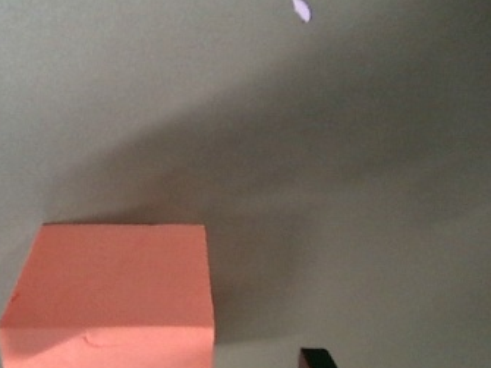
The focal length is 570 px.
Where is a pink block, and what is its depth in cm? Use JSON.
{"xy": [106, 335], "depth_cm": 16.2}
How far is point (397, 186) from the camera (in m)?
0.21
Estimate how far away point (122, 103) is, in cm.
19.5
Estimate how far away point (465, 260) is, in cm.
22.0
